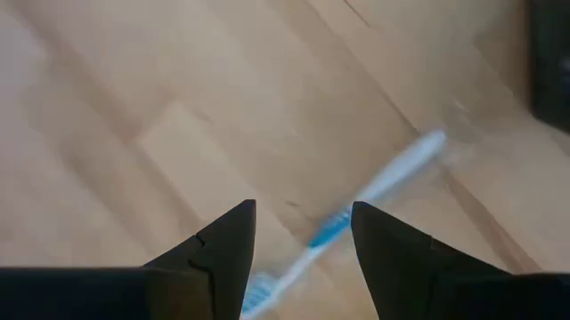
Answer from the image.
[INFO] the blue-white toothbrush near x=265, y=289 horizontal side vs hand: left
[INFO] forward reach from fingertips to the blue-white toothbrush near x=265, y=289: 4.5 cm
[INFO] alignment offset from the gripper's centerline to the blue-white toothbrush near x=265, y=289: left by 2.1 cm / down by 8.3 cm
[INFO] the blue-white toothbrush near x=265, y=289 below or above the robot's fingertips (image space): below
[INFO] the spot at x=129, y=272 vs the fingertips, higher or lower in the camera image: lower
